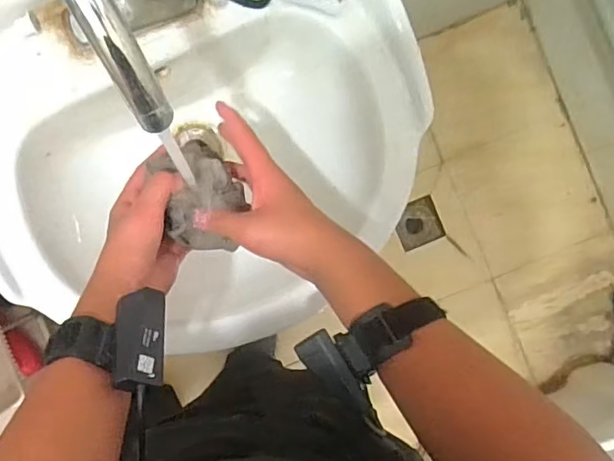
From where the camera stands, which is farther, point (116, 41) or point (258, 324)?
point (258, 324)

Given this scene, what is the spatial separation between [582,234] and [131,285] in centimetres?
119.0

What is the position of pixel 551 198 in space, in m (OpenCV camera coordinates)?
(0.541, -0.064, 1.338)

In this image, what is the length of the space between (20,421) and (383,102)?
0.43 meters

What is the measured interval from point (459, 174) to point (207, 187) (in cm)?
97.8

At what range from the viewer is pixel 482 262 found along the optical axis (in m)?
1.33

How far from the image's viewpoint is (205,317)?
1.806 ft

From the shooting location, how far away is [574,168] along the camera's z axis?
4.368 ft

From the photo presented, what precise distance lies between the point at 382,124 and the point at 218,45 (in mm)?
181

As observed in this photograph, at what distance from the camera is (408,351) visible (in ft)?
1.27

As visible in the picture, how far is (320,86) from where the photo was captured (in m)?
0.60

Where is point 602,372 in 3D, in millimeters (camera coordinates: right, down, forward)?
(628, 312, 1258)

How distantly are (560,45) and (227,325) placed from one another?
1.11m

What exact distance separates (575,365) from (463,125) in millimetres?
608

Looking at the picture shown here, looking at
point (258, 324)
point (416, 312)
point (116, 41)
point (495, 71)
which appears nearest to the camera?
point (116, 41)

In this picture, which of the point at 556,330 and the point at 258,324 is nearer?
the point at 258,324

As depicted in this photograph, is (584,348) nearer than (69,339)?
No

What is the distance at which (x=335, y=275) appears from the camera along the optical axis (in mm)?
424

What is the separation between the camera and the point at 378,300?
1.332 feet

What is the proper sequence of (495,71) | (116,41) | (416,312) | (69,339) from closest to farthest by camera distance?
(116,41) < (69,339) < (416,312) < (495,71)

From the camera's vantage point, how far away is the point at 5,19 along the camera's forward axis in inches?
19.66

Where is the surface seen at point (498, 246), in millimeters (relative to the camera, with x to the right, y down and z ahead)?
(433, 43, 1337)

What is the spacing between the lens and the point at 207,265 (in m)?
0.59
